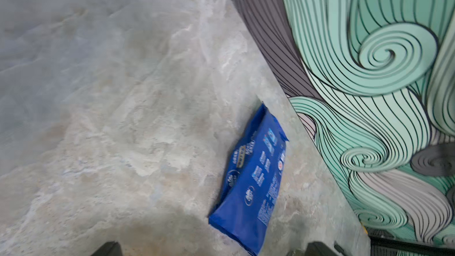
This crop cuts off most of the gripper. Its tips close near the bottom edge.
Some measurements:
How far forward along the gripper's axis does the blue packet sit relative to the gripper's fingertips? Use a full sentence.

To be level with the blue packet, the gripper must still advance 18.0 cm.

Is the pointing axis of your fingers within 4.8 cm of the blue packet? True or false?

false

